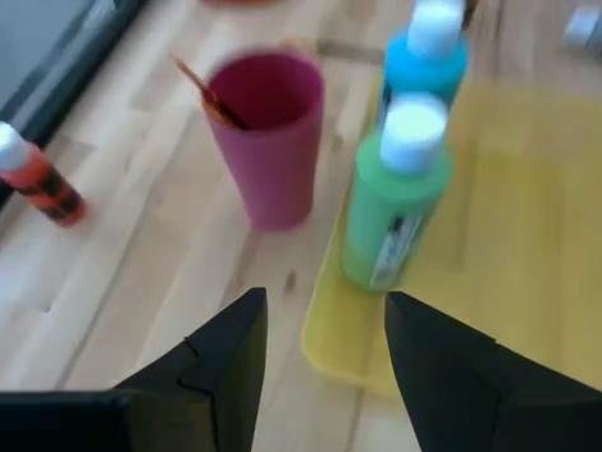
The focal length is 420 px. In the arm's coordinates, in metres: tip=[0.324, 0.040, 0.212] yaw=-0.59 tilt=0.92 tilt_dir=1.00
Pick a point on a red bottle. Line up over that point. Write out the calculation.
Red bottle: pixel (28, 173)
Spot straight below the gripper: (314, 425)
Offset right in the image ≈ -0.208 m
Offset up in the image ≈ 0.159 m
Image right, in the arm's axes = (cos(yaw), sin(yaw)) = (cos(-0.59), sin(-0.59)) = (0.831, -0.556)
Image up, in the arm's axes = (-sin(yaw), cos(yaw)) = (0.556, 0.831)
Move = offset right * image right + offset up * image up = -0.208 * (0.831, -0.556) + 0.159 * (0.556, 0.831) = (-0.084, 0.248) m
New position = tip + move = (0.324, 0.040) + (-0.084, 0.248) = (0.240, 0.288) m
Length of the move = sqrt((-0.084)^2 + 0.248^2) = 0.262 m
Already lined up (within 0.02 m)? 0.262 >= 0.02, so no
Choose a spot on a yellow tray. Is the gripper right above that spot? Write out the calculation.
Yellow tray: pixel (516, 256)
Spot straight below the gripper: (314, 425)
Offset right in the image ≈ 0.164 m
Offset up in the image ≈ 0.120 m
Image right, in the arm's axes = (cos(yaw), sin(yaw)) = (cos(-0.59), sin(-0.59)) = (0.831, -0.556)
Image up, in the arm's axes = (-sin(yaw), cos(yaw)) = (0.556, 0.831)
Move = offset right * image right + offset up * image up = 0.164 * (0.831, -0.556) + 0.120 * (0.556, 0.831) = (0.203, 0.009) m
New position = tip + move = (0.324, 0.040) + (0.203, 0.009) = (0.527, 0.049) m
Length of the move = sqrt(0.203^2 + 0.009^2) = 0.203 m
Lined up (within 0.02 m)? 0.203 >= 0.02, so no
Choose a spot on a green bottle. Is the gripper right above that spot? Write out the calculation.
Green bottle: pixel (396, 204)
Spot straight below the gripper: (314, 425)
Offset right in the image ≈ 0.040 m
Offset up in the image ≈ 0.082 m
Image right, in the arm's axes = (cos(yaw), sin(yaw)) = (cos(-0.59), sin(-0.59)) = (0.831, -0.556)
Image up, in the arm's axes = (-sin(yaw), cos(yaw)) = (0.556, 0.831)
Move = offset right * image right + offset up * image up = 0.040 * (0.831, -0.556) + 0.082 * (0.556, 0.831) = (0.079, 0.046) m
New position = tip + move = (0.324, 0.040) + (0.079, 0.046) = (0.403, 0.086) m
Length of the move = sqrt(0.079^2 + 0.046^2) = 0.091 m
Lined up (within 0.02 m)? 0.091 >= 0.02, so no
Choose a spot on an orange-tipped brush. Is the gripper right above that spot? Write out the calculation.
Orange-tipped brush: pixel (211, 99)
Spot straight below the gripper: (314, 425)
Offset right in the image ≈ -0.061 m
Offset up in the image ≈ 0.164 m
Image right, in the arm's axes = (cos(yaw), sin(yaw)) = (cos(-0.59), sin(-0.59)) = (0.831, -0.556)
Image up, in the arm's axes = (-sin(yaw), cos(yaw)) = (0.556, 0.831)
Move = offset right * image right + offset up * image up = -0.061 * (0.831, -0.556) + 0.164 * (0.556, 0.831) = (0.040, 0.170) m
New position = tip + move = (0.324, 0.040) + (0.040, 0.170) = (0.364, 0.210) m
Length of the move = sqrt(0.040^2 + 0.170^2) = 0.175 m
Lined up (within 0.02 m)? 0.175 >= 0.02, so no
